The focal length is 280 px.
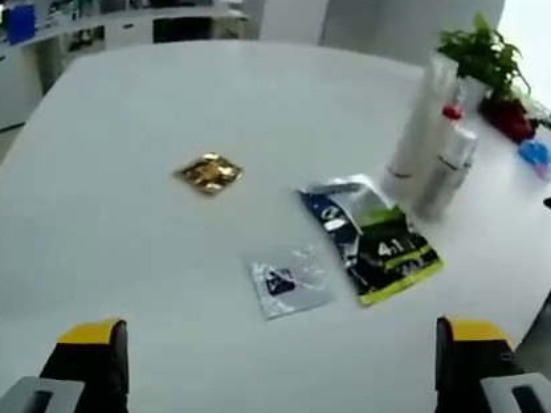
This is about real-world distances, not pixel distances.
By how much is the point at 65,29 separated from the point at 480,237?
2.830 m

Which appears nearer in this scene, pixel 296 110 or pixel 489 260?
pixel 489 260

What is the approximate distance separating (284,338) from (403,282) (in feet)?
0.422

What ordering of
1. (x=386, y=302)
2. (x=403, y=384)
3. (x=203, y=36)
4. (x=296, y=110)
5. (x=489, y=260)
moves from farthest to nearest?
(x=203, y=36) → (x=296, y=110) → (x=489, y=260) → (x=386, y=302) → (x=403, y=384)

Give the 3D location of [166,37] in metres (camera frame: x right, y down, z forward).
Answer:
(-1.124, -1.735, 2.347)

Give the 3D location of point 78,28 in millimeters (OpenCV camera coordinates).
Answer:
(-1610, -1453, 1513)

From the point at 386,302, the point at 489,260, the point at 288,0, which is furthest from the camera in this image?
the point at 288,0

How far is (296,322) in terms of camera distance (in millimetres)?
207

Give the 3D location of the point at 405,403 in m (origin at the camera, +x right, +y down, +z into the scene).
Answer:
(0.101, 0.153, 0.160)

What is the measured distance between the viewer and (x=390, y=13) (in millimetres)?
2218

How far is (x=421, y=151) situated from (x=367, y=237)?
4.95 inches

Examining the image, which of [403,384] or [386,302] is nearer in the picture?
[403,384]

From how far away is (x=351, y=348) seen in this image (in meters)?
0.195

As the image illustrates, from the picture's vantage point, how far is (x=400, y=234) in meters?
0.289

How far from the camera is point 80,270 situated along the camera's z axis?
0.201m

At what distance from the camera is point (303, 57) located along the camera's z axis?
0.854 metres

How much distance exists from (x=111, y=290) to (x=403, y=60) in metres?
2.993

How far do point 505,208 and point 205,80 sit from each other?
661 mm

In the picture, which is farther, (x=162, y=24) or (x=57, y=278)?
(x=162, y=24)

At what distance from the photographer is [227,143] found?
377mm

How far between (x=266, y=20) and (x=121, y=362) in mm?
2833

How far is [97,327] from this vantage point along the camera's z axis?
0.086 m

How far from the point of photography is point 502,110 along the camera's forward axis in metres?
0.753
